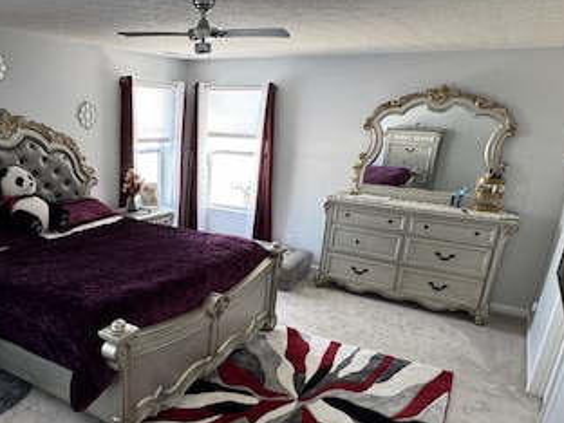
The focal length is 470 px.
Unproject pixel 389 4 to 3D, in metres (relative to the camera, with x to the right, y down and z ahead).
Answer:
(0.50, -1.04, 2.81)

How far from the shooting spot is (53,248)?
316 cm

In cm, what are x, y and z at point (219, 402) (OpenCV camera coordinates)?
(-39, 119, 277)

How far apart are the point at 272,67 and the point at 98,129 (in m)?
1.98

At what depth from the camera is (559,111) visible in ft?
15.0

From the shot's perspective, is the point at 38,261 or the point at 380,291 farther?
the point at 380,291

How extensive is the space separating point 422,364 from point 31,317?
2.76m

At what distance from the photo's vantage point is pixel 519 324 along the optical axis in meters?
4.62

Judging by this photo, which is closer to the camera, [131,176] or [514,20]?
[514,20]

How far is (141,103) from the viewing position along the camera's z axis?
537 centimetres

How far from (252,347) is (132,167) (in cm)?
249

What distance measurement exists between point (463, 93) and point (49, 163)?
3.72 meters

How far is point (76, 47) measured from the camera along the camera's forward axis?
4.34 m

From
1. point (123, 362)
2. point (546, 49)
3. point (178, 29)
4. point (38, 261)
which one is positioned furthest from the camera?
point (546, 49)

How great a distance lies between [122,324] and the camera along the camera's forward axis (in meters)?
2.15

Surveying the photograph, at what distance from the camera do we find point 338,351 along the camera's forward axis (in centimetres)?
362

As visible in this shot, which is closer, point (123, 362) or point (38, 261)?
point (123, 362)

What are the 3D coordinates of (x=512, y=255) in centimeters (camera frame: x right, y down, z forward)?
(200, 46, 477)

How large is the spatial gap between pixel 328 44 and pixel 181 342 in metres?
2.87

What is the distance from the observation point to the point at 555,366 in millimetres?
2939

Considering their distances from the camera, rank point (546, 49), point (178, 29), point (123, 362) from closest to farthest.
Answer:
point (123, 362) < point (178, 29) < point (546, 49)

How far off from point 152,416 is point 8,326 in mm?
1014

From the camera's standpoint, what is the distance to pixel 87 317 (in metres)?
2.21
